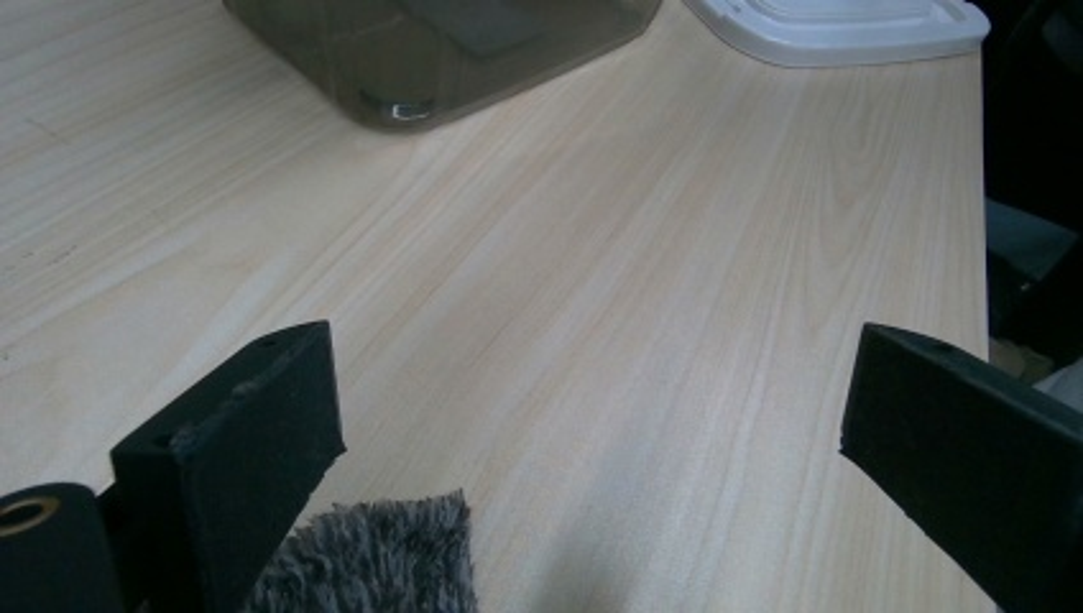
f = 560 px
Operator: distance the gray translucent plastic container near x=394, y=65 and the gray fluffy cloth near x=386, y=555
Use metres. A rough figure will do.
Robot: Roughly 0.16 m.
